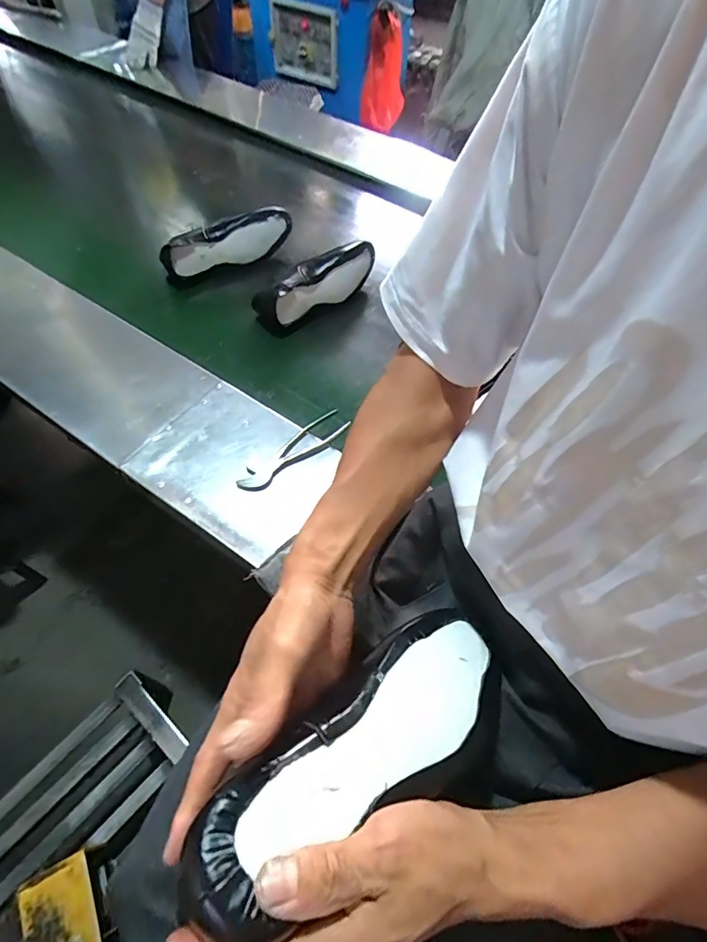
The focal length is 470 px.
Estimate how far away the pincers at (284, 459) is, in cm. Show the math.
Edge pixels: (244, 490), (349, 420)
Physical size across the view ≈ 19.4 cm
Size in the image = √((349 − 244)² + (490 − 420)²) = 126 px
Distance from the camera = focal length × physical size / size in the image = 470 × 19.4 / 126 = 72.4 cm
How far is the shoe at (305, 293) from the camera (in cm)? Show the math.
Edge pixels: (257, 318), (375, 253)
Physical size across the view ≈ 27.0 cm
Size in the image = √((375 − 257)² + (318 − 253)²) = 135 px
Distance from the camera = focal length × physical size / size in the image = 470 × 27.0 / 135 = 94.0 cm
